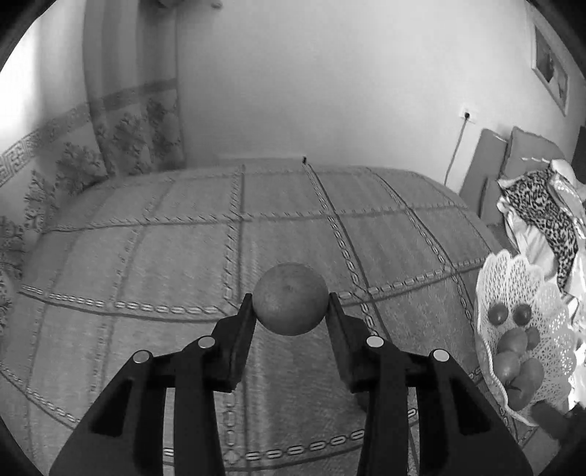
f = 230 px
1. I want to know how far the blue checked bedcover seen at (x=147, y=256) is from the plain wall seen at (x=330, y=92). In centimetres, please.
96
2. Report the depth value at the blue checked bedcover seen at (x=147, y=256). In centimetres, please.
22
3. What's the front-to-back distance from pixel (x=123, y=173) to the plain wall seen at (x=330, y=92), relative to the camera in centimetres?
31
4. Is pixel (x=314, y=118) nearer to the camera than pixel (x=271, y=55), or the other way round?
pixel (x=271, y=55)
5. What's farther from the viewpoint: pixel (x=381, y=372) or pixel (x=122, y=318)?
pixel (x=122, y=318)
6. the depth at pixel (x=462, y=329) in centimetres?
17
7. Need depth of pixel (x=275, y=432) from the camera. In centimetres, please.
12
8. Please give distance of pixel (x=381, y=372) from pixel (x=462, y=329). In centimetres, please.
20
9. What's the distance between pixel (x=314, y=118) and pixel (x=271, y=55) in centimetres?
35
